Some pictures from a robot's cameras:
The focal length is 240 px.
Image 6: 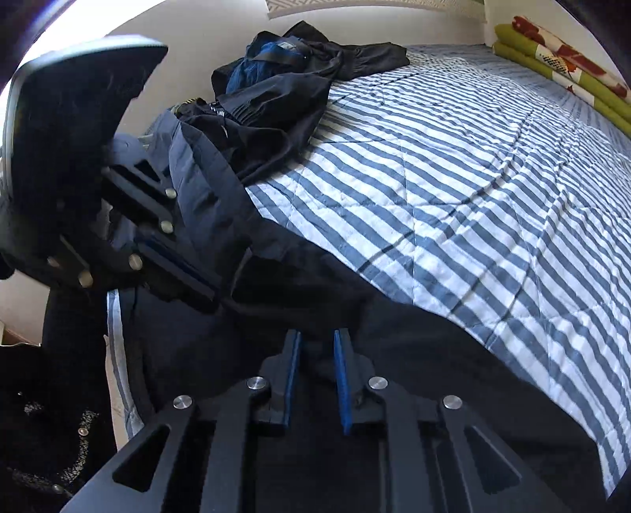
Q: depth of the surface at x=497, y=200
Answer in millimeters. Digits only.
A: 146
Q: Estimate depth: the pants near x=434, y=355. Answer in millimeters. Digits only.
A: 99
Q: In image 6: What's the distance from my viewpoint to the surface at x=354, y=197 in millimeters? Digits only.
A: 179
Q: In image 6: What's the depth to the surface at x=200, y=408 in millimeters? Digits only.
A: 61
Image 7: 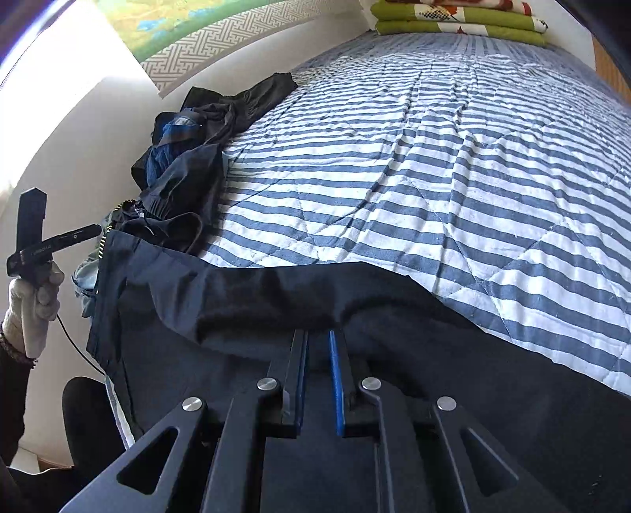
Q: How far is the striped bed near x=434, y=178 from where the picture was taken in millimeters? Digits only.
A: 164
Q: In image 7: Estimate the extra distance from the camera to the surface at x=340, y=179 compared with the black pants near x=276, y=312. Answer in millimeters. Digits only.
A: 72
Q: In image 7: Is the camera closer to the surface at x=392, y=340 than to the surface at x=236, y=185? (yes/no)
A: Yes
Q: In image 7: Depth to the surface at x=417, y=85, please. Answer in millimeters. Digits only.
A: 252
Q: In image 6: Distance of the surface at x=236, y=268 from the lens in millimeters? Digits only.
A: 146
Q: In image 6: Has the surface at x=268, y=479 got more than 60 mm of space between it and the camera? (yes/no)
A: Yes
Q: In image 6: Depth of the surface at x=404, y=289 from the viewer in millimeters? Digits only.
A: 135
